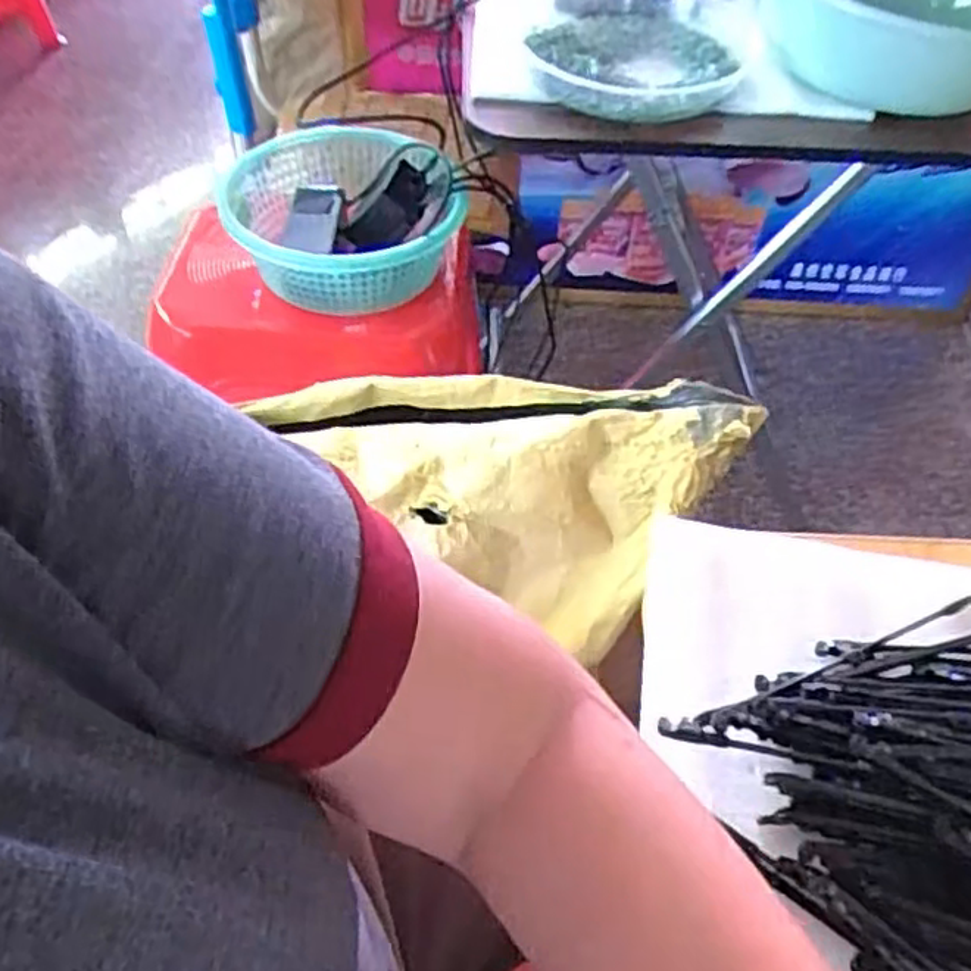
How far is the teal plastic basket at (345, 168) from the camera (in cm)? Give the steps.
Endpoints: (215, 207), (469, 207)
Actual span ≈ 26.1 cm
Apparent span = 469 − 215 = 254 px
Focal length ≈ 900 px
Distance from the camera = focal length × actual span ÷ apparent span = 900 × 26.1 ÷ 254 = 92.5 cm
